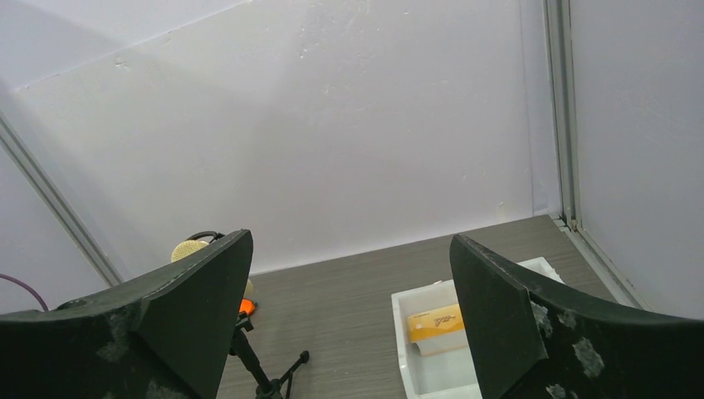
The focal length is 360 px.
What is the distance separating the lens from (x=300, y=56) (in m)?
0.70

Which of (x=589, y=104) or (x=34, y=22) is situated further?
(x=34, y=22)

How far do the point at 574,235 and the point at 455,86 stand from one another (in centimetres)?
39.0

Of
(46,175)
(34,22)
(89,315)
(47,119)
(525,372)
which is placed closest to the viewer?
(89,315)

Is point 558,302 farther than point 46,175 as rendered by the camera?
No

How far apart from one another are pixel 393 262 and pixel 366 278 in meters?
0.07

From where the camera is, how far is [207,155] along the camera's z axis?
32.44 inches

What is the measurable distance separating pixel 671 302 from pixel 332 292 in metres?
0.56

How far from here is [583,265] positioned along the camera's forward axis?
0.62 metres

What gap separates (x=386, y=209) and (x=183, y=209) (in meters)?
0.51

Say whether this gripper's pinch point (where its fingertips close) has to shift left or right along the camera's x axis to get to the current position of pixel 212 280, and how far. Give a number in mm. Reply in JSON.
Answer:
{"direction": "left", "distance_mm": 41}

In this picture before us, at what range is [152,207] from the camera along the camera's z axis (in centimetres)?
90.6

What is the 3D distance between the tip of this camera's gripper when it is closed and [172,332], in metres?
0.08

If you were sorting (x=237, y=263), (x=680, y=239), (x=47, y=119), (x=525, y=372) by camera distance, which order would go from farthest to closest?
(x=47, y=119), (x=680, y=239), (x=237, y=263), (x=525, y=372)

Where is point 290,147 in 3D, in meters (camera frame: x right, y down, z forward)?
(-0.141, -0.117, 0.792)

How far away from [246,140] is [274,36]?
0.23 m

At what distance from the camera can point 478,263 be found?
0.12 meters

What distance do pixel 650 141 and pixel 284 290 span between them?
71.4cm

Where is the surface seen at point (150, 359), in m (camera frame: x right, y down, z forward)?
(-0.045, 0.035, 0.078)

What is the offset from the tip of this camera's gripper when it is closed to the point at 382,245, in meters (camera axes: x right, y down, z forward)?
(0.071, 0.092, 0.724)

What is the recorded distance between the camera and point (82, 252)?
96.7 centimetres

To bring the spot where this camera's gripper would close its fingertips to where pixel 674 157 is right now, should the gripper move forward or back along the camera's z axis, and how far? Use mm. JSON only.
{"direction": "forward", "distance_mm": 279}

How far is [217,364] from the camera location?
116 millimetres

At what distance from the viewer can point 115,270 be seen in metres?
1.02

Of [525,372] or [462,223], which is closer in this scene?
[525,372]

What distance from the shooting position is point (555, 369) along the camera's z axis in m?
0.07

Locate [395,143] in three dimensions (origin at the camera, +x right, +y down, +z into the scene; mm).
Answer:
(87, -121, 760)
